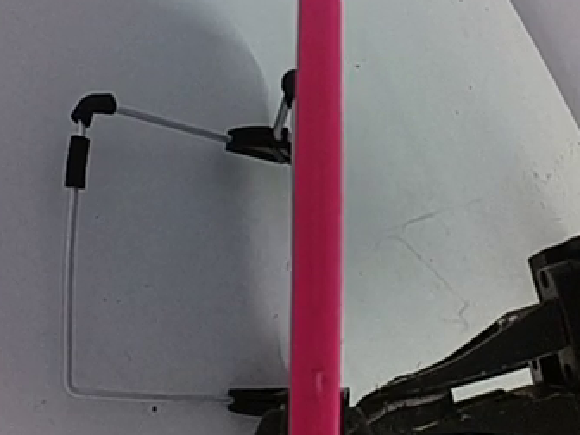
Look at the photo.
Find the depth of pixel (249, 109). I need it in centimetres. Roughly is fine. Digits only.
39
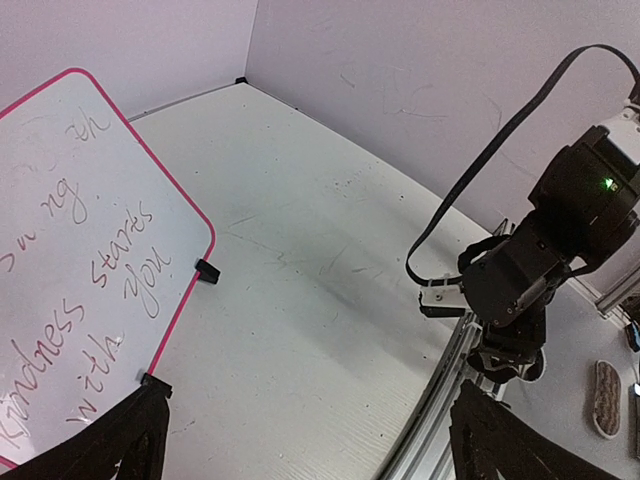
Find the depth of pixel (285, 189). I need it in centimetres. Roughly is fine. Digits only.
57
